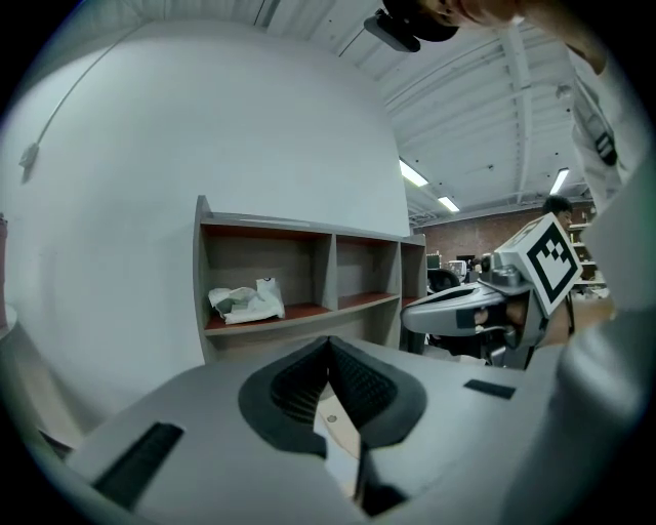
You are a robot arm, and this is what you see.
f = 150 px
How far into the scene is the crumpled white bag near (247, 300), counting from the camera? No need to be exact. Reply in plain English.
The distance from the camera to the crumpled white bag near (247, 300) comes out to 30 cm.

When you look at this photo, can you tell me which of the two, point (302, 292) or point (292, 314), is positioned farther away from the camera that took it? Reply in plain English.
In this photo, of point (302, 292) and point (292, 314), the more distant one is point (302, 292).

I want to know how far point (237, 185) is from the camera. No need to be exact. Reply in plain English.
The depth of point (237, 185) is 39 cm.

Could you estimate how far point (303, 310) is from the camera? No need to be exact. Reply in plain English.
The estimated depth of point (303, 310) from the camera is 41 cm.

Distance of point (379, 242) from the lens? No need to be exact. Reply in plain English.
The camera depth at point (379, 242) is 56 cm.

Could you estimate how far point (354, 244) is from the camera? No need to be exact. Reply in plain English.
Relative to the camera, point (354, 244) sits at a depth of 61 cm.

What's the camera's distance to point (213, 330)? No need to be exact. Reply in plain English.
The distance between the lens and point (213, 330) is 25 cm.

